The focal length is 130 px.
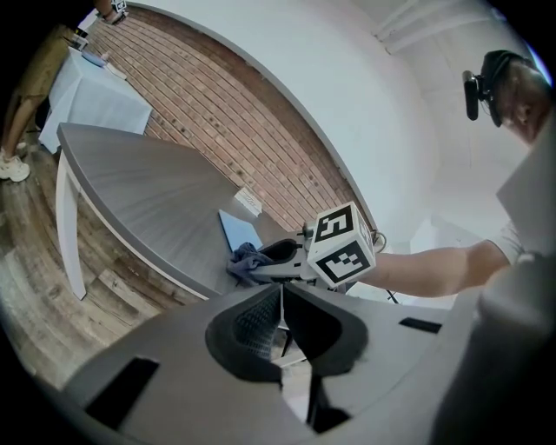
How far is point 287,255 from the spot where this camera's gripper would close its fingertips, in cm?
13.3

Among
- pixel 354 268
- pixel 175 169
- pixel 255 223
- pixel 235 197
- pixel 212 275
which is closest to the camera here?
pixel 354 268

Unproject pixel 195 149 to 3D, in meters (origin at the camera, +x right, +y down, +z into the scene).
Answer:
(-0.529, -0.439, 0.674)

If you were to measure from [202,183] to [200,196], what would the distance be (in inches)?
4.57

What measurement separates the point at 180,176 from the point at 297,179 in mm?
767

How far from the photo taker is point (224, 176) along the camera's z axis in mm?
810

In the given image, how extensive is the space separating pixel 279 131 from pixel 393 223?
4.677 ft

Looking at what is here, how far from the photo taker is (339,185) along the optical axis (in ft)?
3.36

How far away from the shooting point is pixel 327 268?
14.4 centimetres

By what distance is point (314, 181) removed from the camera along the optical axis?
97.1cm

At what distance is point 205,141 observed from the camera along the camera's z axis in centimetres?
71.5

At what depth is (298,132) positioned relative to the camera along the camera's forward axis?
32.08 inches

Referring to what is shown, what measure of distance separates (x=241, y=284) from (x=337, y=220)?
0.21 metres

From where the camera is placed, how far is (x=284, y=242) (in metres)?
0.23

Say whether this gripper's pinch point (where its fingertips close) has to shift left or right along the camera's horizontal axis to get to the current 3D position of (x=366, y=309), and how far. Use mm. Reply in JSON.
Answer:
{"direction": "right", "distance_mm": 39}

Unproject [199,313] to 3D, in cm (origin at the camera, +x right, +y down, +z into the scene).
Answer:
(-4.3, 5.0, 5.5)

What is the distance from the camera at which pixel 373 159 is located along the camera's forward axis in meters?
0.85

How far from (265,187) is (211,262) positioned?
763 millimetres

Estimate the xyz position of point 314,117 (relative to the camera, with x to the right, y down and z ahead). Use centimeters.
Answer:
(20.9, -63.5, 67.6)

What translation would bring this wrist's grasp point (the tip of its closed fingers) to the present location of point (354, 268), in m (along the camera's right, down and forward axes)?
(0.082, 0.005, 0.031)

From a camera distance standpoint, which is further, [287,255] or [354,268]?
[287,255]

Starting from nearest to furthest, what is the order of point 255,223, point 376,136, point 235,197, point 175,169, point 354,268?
1. point 354,268
2. point 175,169
3. point 255,223
4. point 235,197
5. point 376,136

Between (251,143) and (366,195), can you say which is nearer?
(251,143)

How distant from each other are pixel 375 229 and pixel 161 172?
1.57 meters

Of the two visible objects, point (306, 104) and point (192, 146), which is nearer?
point (306, 104)

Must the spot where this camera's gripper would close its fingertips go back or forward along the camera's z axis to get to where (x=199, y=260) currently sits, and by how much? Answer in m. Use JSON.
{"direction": "forward", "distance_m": 0.088}

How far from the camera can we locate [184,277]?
0.518 feet
